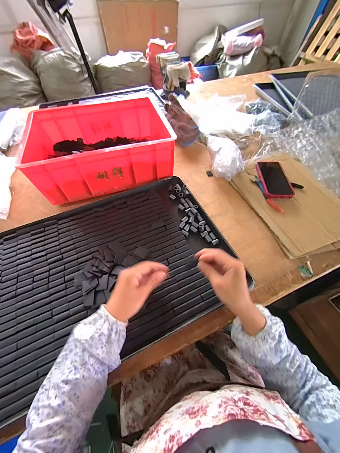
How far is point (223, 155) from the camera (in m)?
0.554
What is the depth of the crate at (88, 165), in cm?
57.4
